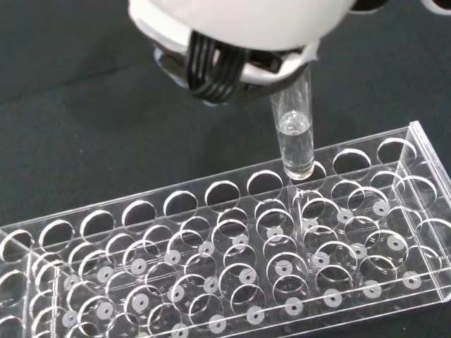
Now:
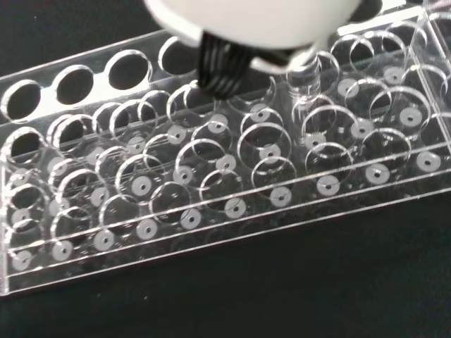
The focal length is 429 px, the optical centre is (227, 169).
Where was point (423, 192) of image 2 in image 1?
[409, 306]
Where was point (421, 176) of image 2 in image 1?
[406, 295]
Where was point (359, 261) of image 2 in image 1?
out of view
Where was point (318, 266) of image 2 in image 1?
out of view
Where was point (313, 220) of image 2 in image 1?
[321, 328]
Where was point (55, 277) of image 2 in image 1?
out of view
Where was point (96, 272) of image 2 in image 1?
out of view
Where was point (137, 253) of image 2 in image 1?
out of view
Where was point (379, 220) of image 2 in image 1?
[375, 329]
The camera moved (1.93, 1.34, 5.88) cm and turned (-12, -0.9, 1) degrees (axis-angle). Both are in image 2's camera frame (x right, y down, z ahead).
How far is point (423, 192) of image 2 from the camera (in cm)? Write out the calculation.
Match in image 1: (409, 306)
Lens distortion: small
With the camera's turn undone = (409, 306) rotated by (12, 0.9, -1) degrees = (411, 209)
Parallax in y = 209 − 192 = 17 px
Pixels from centre = 209 − 169 = 40 px
Depth = (focal length × move down − pixels from centre × move ahead) ÷ parallax = (429 × 1.34 − 40 × 5.88) ÷ 17 = (574.86 − 235.2) ÷ 17 = 339.66 ÷ 17 = 20.0 cm
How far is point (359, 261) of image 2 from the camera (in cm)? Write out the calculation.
Match in image 1: out of view, so can't triangulate
Depth ≈ 20.4 cm
